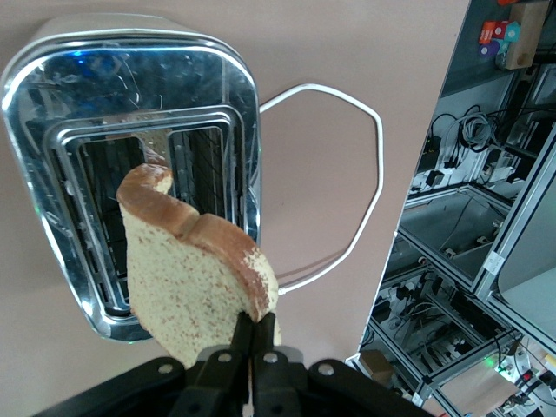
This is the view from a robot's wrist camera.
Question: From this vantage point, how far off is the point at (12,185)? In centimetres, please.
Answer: 35.1 cm

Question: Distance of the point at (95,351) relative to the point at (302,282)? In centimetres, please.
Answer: 36.1 cm

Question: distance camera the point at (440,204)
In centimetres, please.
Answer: 209.8 cm

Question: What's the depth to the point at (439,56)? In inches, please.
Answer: 20.3 in

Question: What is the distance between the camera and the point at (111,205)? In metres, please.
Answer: 0.231 m

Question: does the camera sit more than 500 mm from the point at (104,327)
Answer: No

